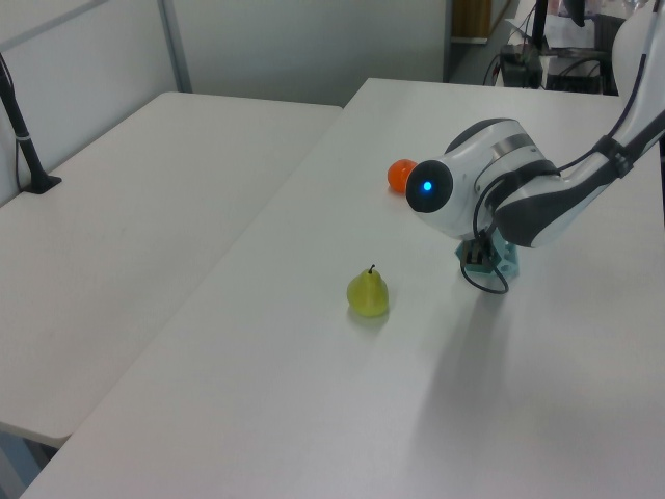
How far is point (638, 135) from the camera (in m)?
0.747
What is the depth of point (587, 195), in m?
0.771
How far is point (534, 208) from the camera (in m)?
0.769
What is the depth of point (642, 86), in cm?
74.1
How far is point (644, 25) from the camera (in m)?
0.741
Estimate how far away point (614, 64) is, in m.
0.779
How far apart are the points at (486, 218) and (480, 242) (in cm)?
10.5
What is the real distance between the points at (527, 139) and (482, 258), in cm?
26.1
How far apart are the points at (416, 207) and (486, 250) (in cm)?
28.5
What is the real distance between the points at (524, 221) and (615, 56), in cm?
23.1
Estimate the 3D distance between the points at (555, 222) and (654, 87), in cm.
18.9
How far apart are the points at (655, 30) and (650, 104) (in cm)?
8.4
